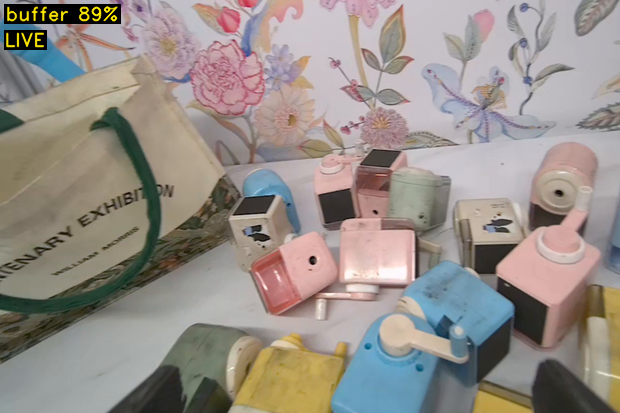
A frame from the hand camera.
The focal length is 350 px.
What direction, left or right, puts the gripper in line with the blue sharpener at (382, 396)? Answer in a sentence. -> Relative to the end effector, the blue sharpener at (382, 396) falls on the right.
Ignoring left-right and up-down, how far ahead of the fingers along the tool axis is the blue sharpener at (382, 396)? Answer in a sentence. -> Projected onto the approach axis, the distance from the fingertips to the blue sharpener at (382, 396) comes to 8.8 cm.
